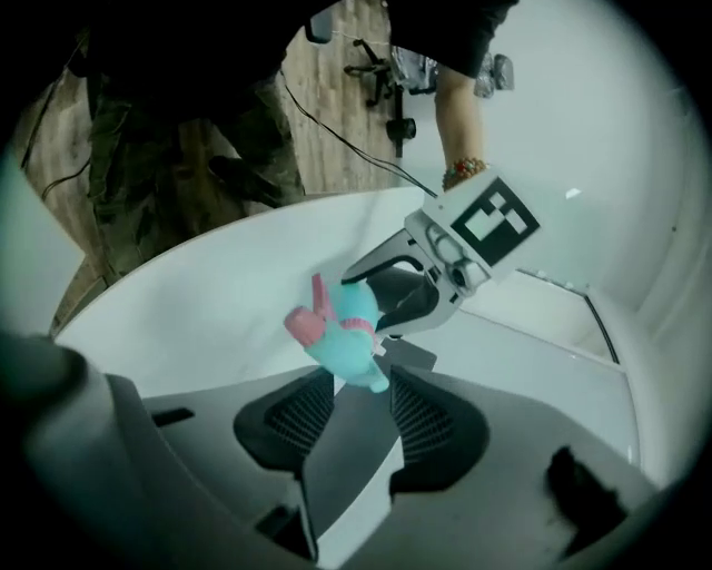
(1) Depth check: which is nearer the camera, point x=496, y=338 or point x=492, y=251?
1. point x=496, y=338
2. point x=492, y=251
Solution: 2.
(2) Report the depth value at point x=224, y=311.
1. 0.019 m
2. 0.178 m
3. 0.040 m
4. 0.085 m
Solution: 2.
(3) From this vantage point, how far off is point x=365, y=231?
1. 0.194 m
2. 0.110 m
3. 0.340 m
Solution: 3.
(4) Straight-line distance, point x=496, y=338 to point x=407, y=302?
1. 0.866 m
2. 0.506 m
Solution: 1.
